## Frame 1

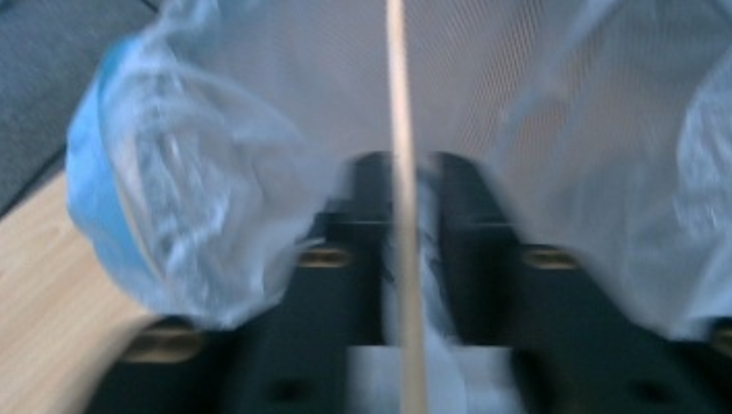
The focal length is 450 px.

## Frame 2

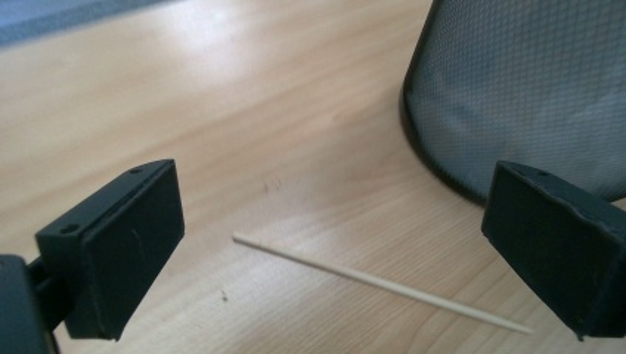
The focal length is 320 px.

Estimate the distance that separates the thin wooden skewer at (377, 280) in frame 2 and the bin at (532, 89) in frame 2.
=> 141 mm
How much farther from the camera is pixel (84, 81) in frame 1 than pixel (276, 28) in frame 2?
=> 866 mm
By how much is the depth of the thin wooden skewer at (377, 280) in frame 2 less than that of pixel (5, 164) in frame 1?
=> 881 mm
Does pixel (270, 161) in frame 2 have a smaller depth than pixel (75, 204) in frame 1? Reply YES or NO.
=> NO
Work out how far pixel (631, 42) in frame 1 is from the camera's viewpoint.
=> 208 mm
